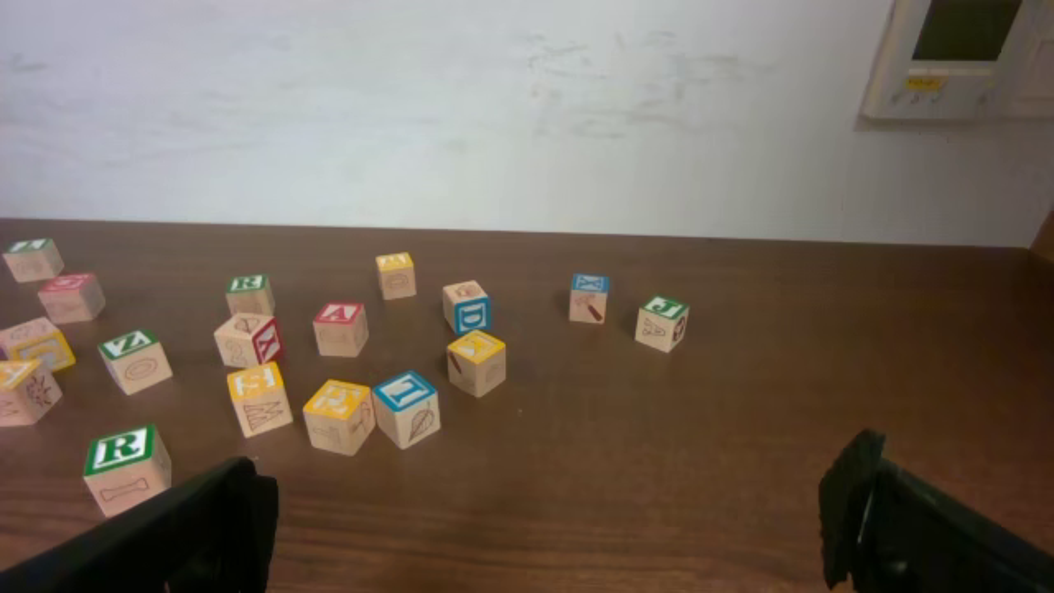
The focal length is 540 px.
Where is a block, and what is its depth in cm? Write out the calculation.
Pixel: (338, 410)
Edges: (303, 411), (374, 423)
Apparent span = sqrt((374 - 303)^2 + (423 - 411)^2) = 72 px
Actual span ≈ 4.4 cm
Depth = focal length * actual span / apparent span = 540 * 4.4 / 72 = 33.0 cm
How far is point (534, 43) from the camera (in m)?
0.539
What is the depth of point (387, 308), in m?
0.480
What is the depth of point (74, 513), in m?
0.290
